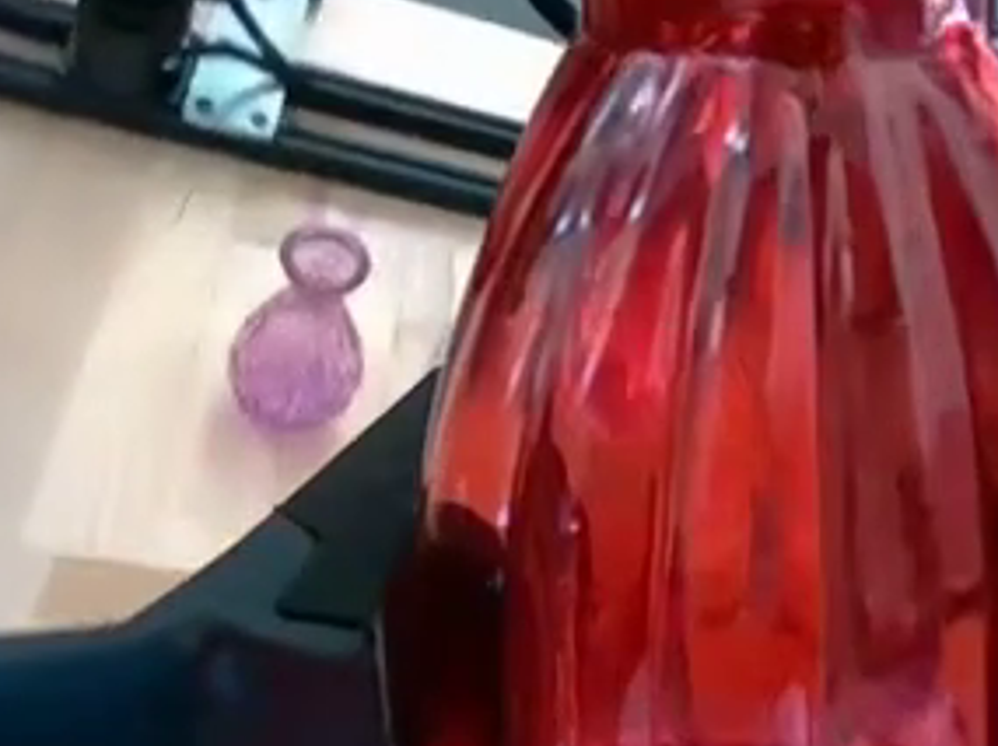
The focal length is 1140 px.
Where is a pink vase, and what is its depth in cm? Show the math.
Position in the image: (299, 351)
Opposite edges: (241, 325), (357, 333)
Span in the image = √((357 − 241)² + (333 − 325)²) = 116 px
True span ≈ 5.1 cm
Distance = focal length × true span / span in the image = 1140 × 5.1 / 116 = 50.1 cm
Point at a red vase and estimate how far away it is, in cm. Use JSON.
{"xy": [796, 632], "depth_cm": 6.5}
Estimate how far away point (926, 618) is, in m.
0.064
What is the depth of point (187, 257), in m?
0.591
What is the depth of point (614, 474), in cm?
6.8
